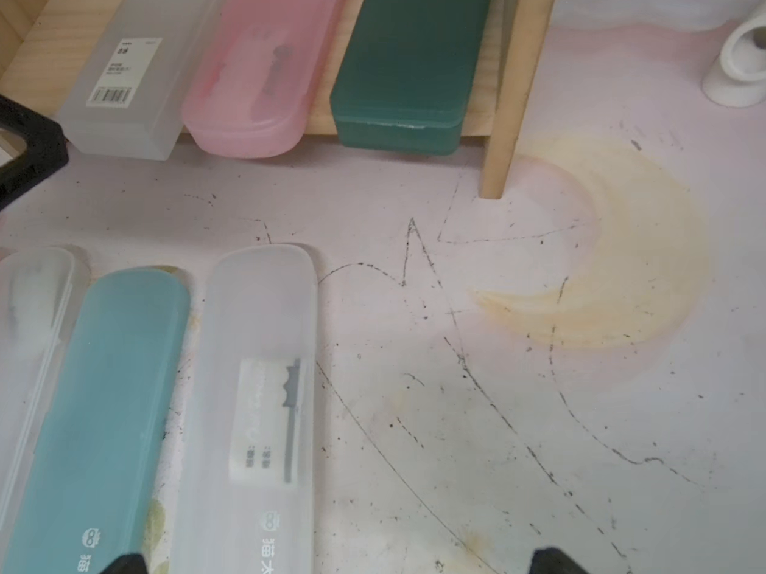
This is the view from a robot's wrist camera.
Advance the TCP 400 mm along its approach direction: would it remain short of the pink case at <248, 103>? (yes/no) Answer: No.
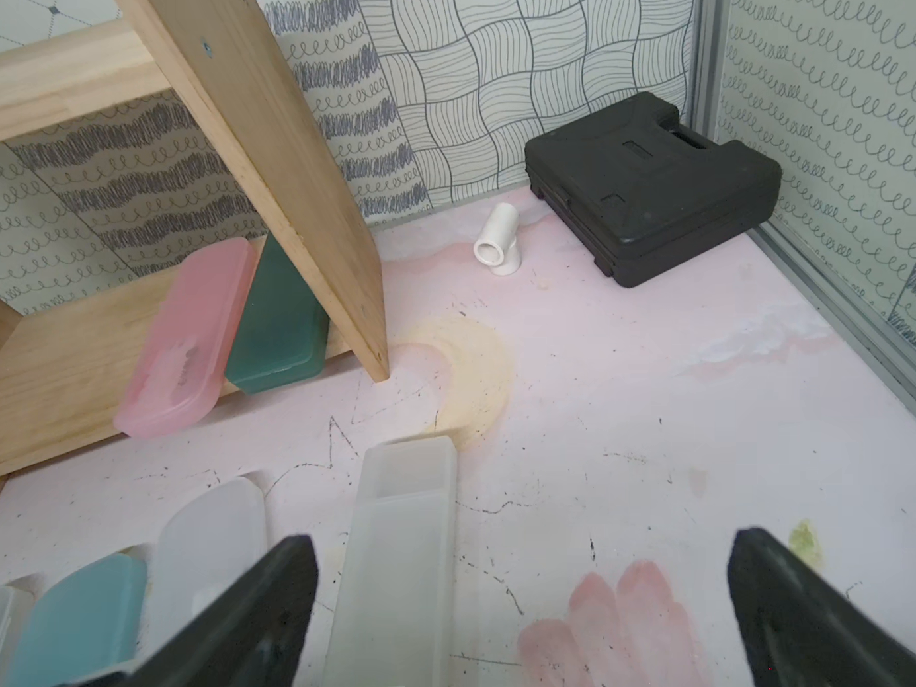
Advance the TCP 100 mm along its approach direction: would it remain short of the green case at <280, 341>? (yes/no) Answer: Yes.
